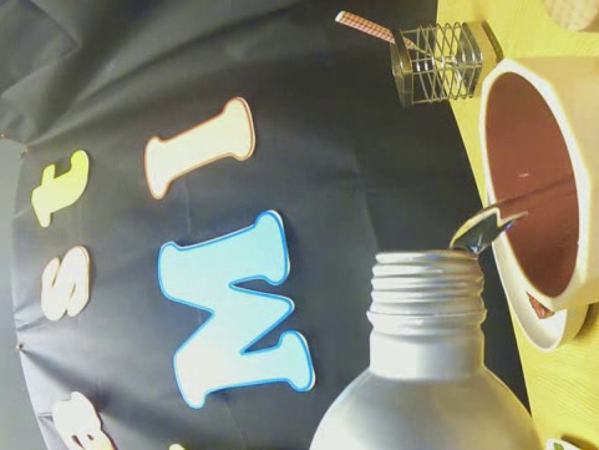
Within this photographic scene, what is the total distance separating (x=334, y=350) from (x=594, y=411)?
1.390 feet

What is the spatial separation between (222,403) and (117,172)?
2.058ft

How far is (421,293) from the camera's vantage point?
8.7 cm

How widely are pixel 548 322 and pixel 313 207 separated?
0.45m

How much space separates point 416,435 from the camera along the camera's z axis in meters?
0.07

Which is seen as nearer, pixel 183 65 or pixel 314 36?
pixel 314 36

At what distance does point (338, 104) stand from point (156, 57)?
1.763 ft

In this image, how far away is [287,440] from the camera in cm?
59.5

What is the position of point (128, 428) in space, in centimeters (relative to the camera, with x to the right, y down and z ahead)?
(-40.8, 45.1, 73.1)

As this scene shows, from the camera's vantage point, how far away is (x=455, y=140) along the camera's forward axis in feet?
2.09

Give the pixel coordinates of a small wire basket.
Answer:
[438,62]

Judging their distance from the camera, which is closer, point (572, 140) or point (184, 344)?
point (572, 140)

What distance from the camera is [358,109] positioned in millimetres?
712

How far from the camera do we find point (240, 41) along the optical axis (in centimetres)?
84.3

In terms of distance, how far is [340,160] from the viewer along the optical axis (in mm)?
693

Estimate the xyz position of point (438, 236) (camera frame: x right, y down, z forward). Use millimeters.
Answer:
(211, 16, 601)

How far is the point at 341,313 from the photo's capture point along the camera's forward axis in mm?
620

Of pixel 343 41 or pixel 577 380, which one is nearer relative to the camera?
pixel 577 380
